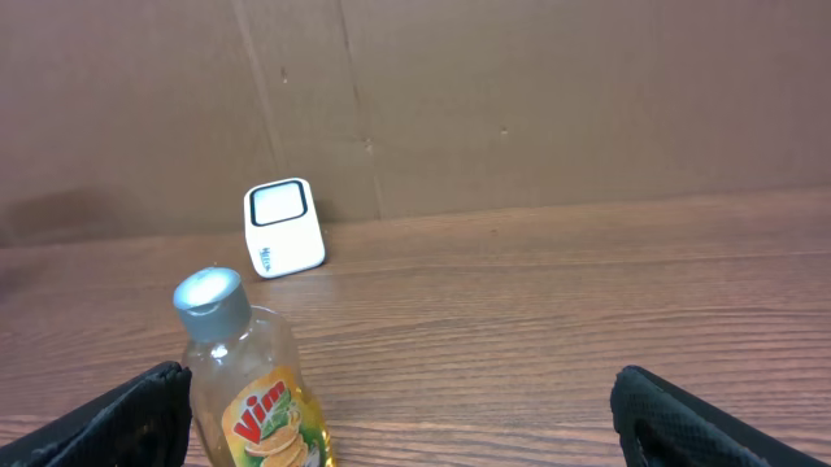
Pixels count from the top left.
Operator: from the fingertips, is the bottle at 257,415 under 3 inches away
(yes/no)
Robot: no
